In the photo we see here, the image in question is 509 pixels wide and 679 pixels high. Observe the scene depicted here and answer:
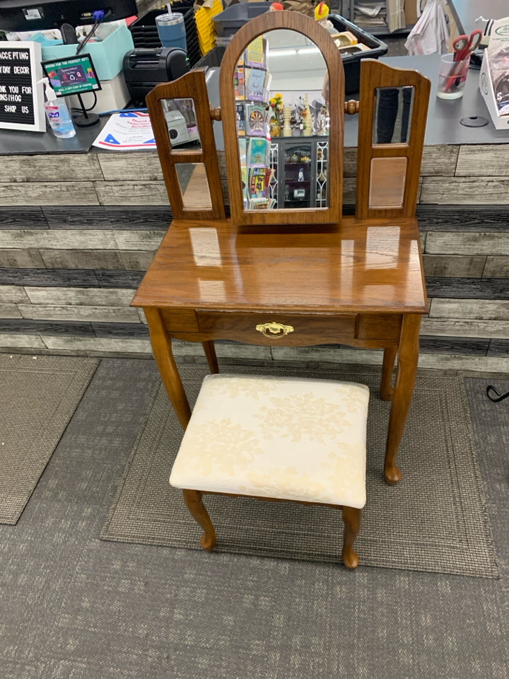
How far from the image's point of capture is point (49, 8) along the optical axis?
5.78ft

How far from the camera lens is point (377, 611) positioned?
138cm

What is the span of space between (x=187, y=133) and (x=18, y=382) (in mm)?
1404

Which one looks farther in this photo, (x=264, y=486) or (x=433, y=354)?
(x=433, y=354)

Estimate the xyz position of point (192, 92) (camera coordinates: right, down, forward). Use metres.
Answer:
(-0.15, -0.61, 1.23)

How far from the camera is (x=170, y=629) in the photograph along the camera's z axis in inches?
55.2

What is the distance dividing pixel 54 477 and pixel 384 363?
126cm

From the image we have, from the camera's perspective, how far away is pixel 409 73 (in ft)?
3.73

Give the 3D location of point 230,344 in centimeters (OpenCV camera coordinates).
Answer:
(-10, 2, 201)

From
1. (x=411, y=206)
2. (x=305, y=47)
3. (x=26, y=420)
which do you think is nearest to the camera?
(x=305, y=47)

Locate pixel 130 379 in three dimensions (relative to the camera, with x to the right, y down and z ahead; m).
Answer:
(-0.52, 0.17, 2.11)

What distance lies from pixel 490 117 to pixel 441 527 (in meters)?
1.21

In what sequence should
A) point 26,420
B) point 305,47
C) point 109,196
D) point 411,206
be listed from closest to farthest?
point 305,47 → point 411,206 → point 109,196 → point 26,420

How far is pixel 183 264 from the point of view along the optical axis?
131cm

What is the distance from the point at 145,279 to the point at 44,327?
1116mm

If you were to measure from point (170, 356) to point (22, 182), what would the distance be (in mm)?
858

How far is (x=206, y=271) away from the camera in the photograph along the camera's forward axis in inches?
50.1

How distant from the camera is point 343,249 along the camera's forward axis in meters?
1.29

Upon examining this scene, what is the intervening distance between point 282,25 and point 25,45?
36.1 inches

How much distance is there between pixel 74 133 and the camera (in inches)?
64.6

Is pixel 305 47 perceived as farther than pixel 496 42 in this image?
No

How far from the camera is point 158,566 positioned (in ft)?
5.04

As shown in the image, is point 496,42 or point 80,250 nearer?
point 496,42
